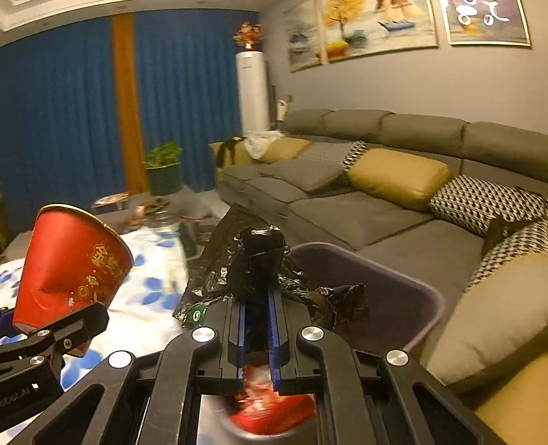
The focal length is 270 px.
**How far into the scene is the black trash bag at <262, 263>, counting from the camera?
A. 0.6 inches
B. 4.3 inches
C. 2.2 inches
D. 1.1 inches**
B. 4.3 inches

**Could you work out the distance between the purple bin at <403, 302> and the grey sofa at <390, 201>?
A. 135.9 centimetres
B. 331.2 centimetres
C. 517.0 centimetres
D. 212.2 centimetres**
A. 135.9 centimetres

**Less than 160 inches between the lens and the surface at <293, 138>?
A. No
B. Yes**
B. Yes

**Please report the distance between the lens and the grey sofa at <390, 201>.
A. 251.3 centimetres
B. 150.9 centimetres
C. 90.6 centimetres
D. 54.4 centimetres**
B. 150.9 centimetres

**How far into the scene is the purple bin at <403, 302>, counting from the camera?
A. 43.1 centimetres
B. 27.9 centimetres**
B. 27.9 centimetres

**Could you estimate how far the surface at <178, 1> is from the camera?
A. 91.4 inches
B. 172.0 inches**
A. 91.4 inches

